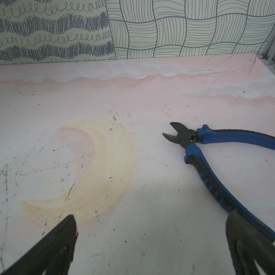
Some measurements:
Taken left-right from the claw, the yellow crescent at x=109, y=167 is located 0.051 m to the left.
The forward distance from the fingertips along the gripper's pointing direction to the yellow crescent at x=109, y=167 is 0.096 m.
